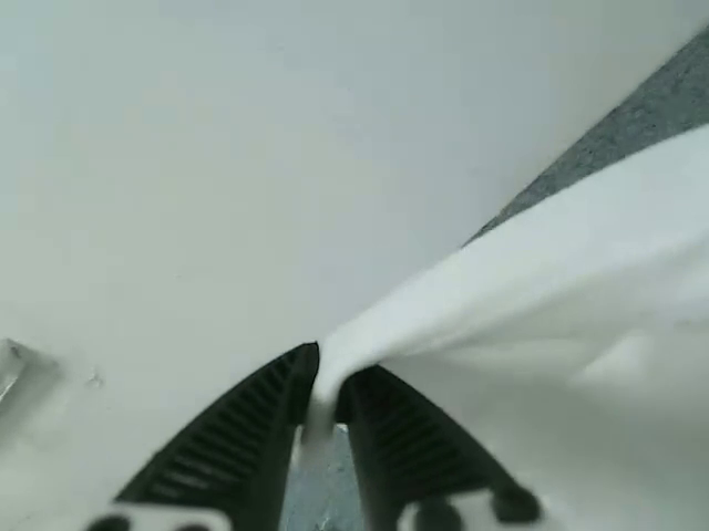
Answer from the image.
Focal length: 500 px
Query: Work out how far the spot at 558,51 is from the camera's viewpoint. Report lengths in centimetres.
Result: 44 centimeters
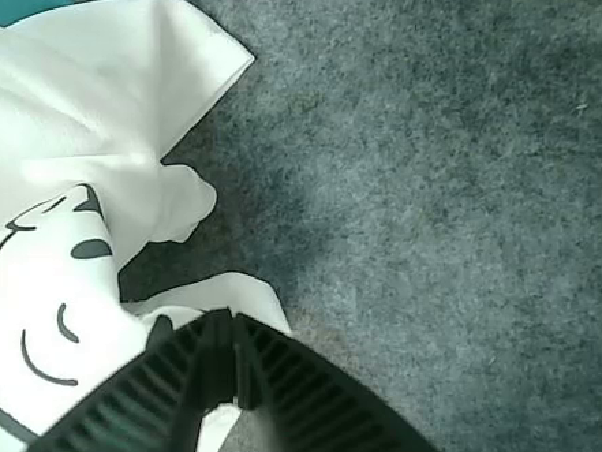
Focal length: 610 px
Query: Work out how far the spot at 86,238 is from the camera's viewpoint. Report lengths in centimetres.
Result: 17 centimeters
